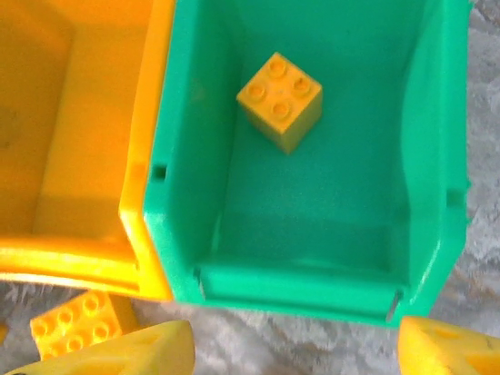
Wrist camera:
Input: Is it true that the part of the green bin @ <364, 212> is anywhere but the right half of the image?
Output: no
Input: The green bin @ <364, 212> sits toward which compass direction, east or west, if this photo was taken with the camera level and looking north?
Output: east
